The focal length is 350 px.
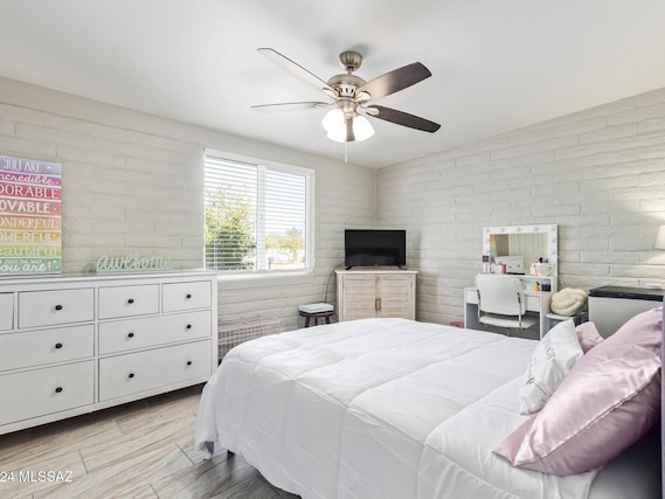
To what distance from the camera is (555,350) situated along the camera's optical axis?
4.31ft

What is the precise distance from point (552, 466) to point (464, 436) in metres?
0.24

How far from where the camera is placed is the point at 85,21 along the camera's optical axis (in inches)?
79.5

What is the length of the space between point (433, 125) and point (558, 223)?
1.88 metres

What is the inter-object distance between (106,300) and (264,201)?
1973 mm

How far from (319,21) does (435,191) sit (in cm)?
288

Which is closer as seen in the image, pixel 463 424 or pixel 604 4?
pixel 463 424

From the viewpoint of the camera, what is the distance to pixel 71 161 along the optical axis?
2889 millimetres

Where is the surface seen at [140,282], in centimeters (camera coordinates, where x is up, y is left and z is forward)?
(-25, 145, 274)

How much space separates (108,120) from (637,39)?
388cm

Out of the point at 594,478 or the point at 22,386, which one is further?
the point at 22,386

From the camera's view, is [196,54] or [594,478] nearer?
[594,478]

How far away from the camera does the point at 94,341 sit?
2.53 meters

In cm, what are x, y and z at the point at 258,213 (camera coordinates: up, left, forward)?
(42, 84, 408)

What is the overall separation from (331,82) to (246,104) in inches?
47.0

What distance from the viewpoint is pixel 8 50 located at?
2311mm

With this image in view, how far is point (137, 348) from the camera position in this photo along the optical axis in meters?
2.72

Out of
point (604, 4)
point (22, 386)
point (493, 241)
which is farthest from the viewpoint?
point (493, 241)

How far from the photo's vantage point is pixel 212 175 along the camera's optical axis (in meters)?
3.73

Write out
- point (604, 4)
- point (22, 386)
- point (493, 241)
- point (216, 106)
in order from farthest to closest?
1. point (493, 241)
2. point (216, 106)
3. point (22, 386)
4. point (604, 4)

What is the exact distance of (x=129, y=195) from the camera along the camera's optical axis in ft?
10.4

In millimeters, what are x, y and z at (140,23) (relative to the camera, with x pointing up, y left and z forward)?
(1277, 1080, 2041)

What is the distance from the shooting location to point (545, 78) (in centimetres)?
258
